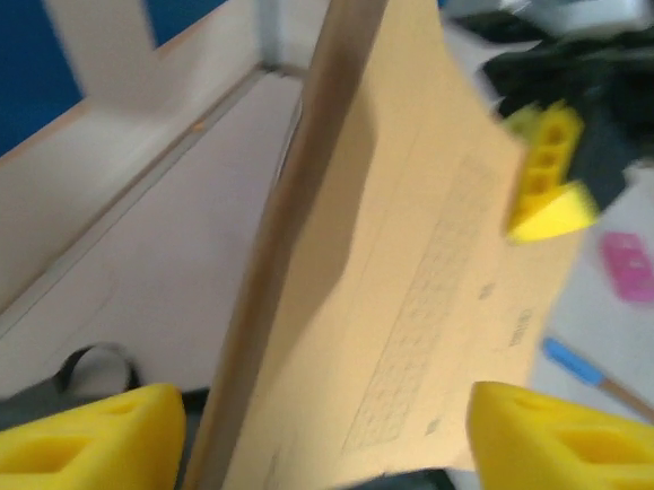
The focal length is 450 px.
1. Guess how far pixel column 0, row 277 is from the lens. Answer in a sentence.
I'd estimate 46.0 centimetres.
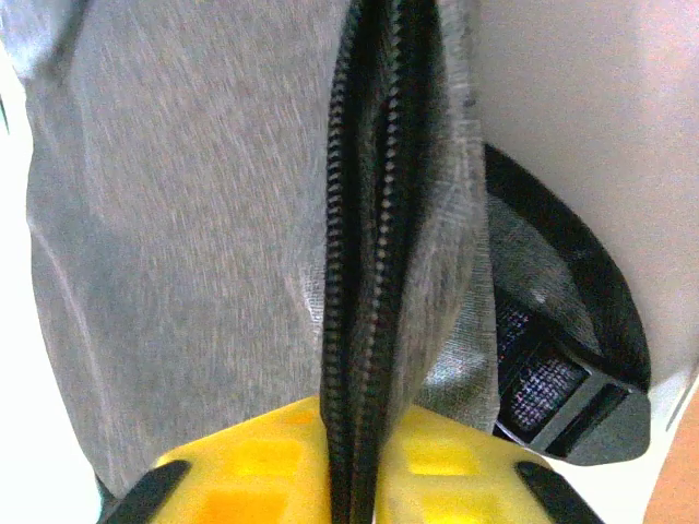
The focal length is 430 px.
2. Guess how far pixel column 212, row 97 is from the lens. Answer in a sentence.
I'd estimate 16.7 centimetres.
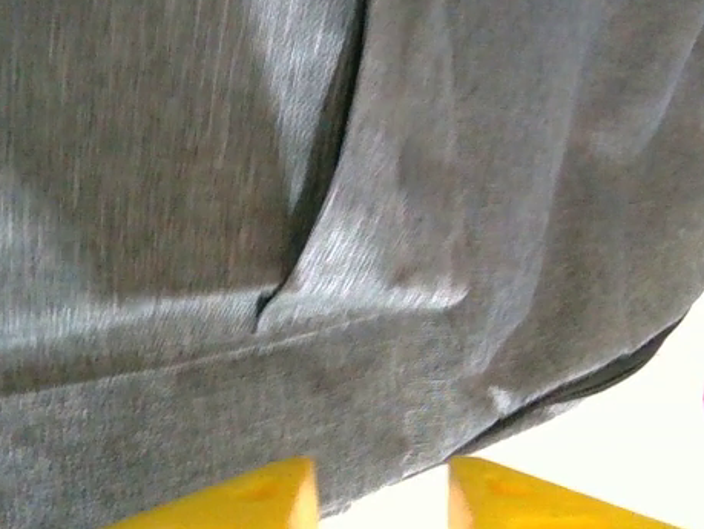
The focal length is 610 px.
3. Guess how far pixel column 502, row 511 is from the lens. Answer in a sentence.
I'd estimate 7.2 centimetres.
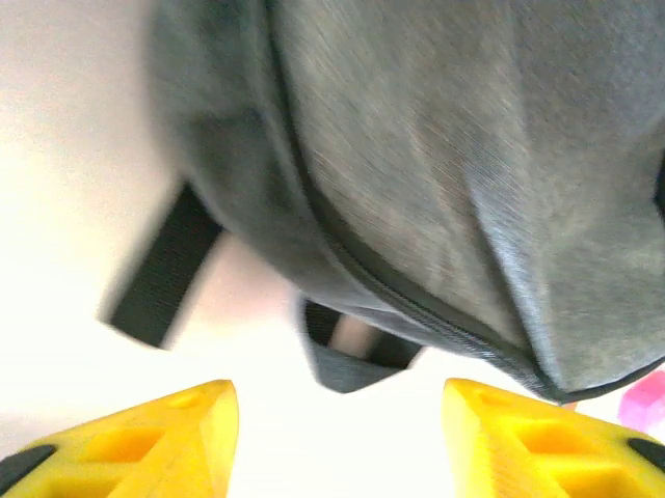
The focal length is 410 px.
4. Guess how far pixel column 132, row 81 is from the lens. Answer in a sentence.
I'd estimate 12.9 centimetres.
